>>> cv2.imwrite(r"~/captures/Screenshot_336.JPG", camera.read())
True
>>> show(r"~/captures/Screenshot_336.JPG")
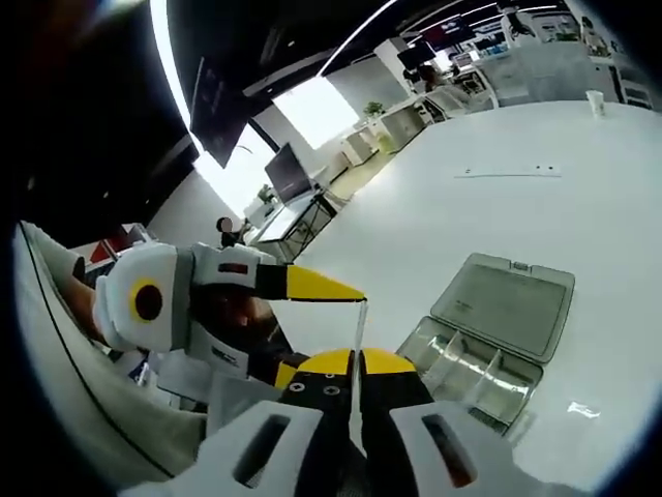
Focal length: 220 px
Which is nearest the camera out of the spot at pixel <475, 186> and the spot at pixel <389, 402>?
The spot at pixel <389, 402>
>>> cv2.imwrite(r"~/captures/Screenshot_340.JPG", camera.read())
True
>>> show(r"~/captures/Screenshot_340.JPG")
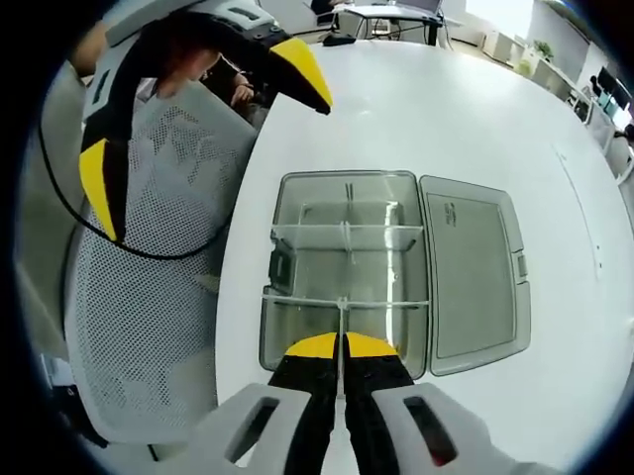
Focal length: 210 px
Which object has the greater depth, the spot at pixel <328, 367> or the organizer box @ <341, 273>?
The organizer box @ <341, 273>
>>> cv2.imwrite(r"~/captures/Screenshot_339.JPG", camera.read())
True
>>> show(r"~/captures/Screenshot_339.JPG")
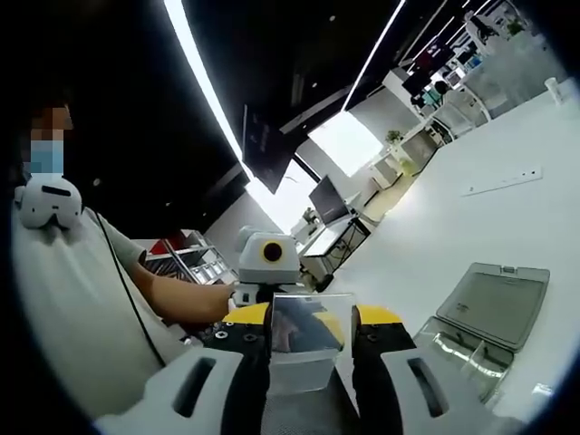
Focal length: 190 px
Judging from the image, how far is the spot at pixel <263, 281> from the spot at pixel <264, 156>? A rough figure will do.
About 0.91 meters
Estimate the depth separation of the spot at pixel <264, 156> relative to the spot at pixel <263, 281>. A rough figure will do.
About 0.78 meters
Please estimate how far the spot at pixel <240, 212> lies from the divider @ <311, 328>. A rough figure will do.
About 4.67 meters
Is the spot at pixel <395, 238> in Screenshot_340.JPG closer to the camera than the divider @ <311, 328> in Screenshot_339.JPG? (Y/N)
N
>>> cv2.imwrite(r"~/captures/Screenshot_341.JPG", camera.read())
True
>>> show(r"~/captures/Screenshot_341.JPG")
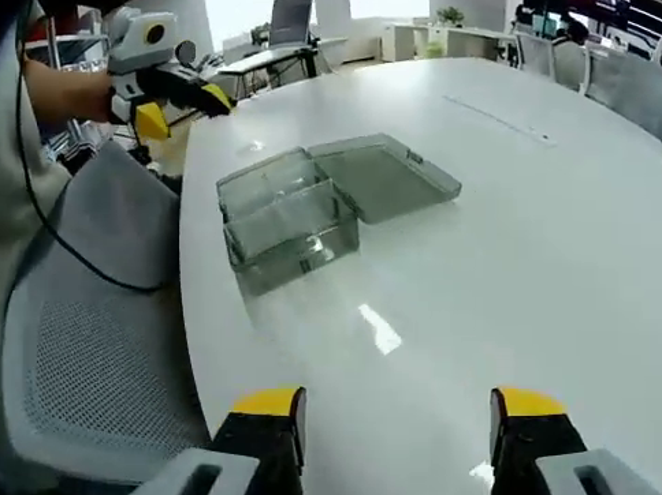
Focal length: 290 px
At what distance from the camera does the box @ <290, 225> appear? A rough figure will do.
About 0.28 meters
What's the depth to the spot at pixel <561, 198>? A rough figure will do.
About 0.27 meters
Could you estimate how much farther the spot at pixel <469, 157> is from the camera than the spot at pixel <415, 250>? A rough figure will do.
About 0.10 meters
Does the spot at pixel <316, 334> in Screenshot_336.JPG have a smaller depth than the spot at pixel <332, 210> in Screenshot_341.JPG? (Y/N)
N
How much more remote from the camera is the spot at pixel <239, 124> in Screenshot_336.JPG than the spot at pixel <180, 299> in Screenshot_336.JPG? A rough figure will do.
About 0.56 meters
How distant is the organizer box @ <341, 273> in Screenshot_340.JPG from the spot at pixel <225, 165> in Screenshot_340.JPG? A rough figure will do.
About 0.21 meters
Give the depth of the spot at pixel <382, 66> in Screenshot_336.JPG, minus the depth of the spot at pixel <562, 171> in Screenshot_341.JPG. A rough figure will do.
4.02 meters
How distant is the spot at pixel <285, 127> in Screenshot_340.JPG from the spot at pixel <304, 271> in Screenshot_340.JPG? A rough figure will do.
About 0.22 meters
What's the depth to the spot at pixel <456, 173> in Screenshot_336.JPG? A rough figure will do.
About 0.51 meters
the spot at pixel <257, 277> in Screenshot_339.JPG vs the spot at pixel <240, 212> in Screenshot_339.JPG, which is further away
The spot at pixel <240, 212> in Screenshot_339.JPG
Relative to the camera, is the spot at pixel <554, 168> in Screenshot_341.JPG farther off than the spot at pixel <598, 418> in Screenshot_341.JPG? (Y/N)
Y
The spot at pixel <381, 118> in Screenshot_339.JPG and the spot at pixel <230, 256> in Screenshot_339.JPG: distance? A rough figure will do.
About 5.48 meters
